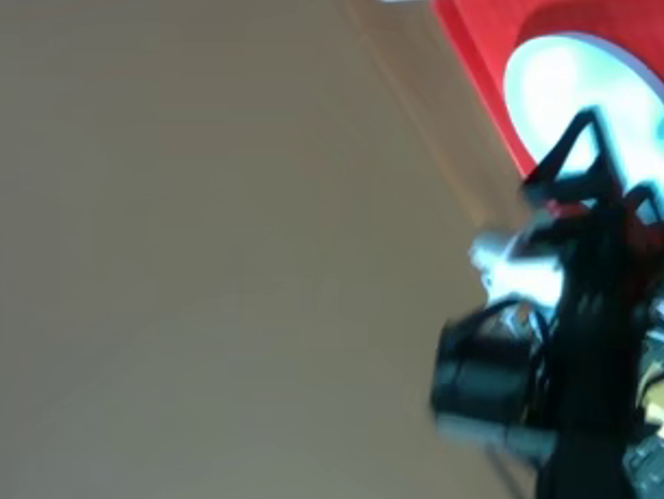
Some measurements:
Q: Of the point at (227, 62) and the point at (436, 221), is the latter farther from the camera?
A: yes
Q: The point at (231, 275) farther than the point at (636, 262) by, in millimetres?
A: 362 millimeters
Q: Could you check if the point at (619, 120) is closer to the camera than 1000 millimeters?
A: yes
Q: Camera distance of the point at (547, 51), in millimetres?
A: 536 millimeters
